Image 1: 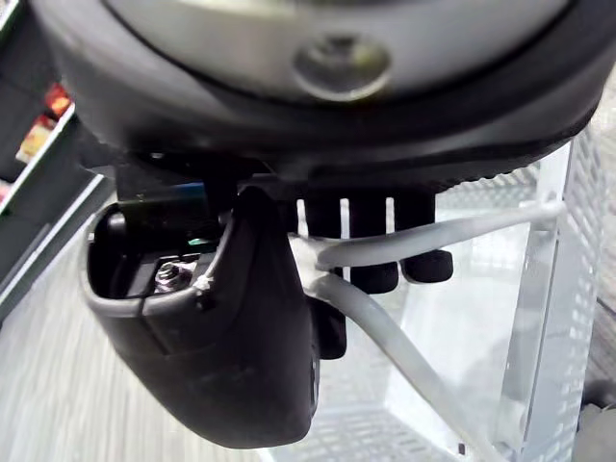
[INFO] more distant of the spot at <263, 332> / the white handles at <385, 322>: white handles at <385, 322>
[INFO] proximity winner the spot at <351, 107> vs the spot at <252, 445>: spot at <351, 107>
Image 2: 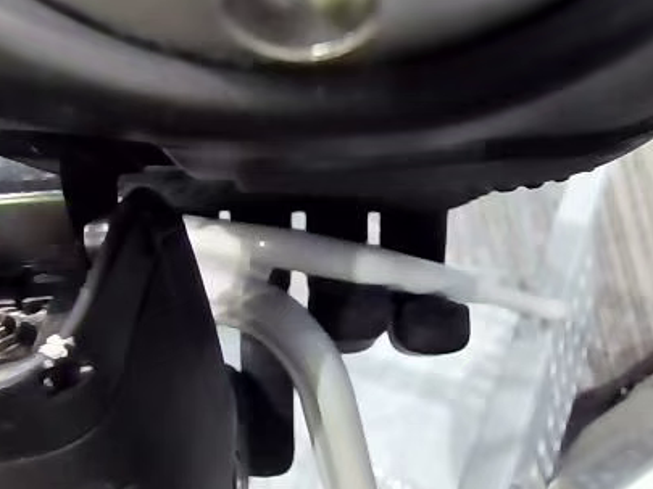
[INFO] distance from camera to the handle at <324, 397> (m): 0.099
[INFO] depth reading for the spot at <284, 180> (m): 0.072
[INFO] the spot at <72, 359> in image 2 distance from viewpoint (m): 0.045
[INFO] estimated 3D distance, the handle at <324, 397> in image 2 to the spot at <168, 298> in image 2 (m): 0.050
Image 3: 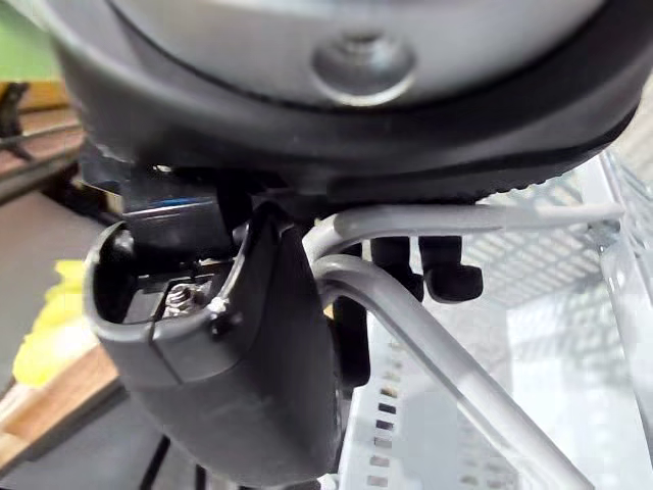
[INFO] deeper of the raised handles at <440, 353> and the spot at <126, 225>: raised handles at <440, 353>
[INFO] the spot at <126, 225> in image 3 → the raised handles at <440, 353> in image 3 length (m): 0.084
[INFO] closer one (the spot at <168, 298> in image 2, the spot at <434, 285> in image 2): spot at <168, 298> in image 2
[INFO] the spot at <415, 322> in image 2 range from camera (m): 0.123
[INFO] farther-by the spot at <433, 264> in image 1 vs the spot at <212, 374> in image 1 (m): 0.059
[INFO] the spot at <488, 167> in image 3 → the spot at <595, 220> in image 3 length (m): 0.154
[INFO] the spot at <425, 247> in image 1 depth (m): 0.107
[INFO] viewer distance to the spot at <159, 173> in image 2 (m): 0.083
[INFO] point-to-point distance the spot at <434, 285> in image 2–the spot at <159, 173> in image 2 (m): 0.069
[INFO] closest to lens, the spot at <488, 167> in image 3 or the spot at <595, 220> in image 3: spot at <488, 167> in image 3
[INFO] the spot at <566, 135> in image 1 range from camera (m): 0.066
